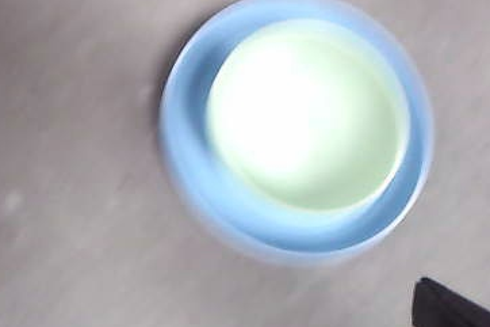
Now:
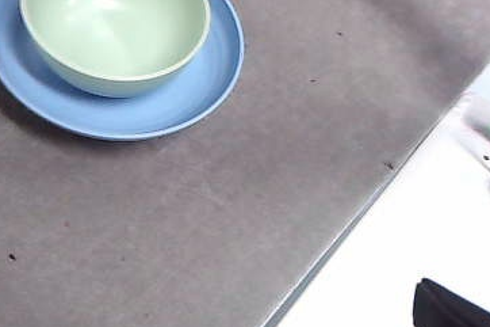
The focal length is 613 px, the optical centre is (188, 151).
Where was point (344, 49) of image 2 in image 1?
out of view
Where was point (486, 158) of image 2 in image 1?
out of view
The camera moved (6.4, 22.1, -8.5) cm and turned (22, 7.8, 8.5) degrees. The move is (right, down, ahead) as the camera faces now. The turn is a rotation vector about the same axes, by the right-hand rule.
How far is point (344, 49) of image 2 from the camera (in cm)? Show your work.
Same point in image 1: out of view, so can't triangulate
Depth by eye ≈ 61.3 cm
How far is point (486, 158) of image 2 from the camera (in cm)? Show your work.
Same point in image 1: out of view, so can't triangulate
Depth by eye ≈ 56.8 cm
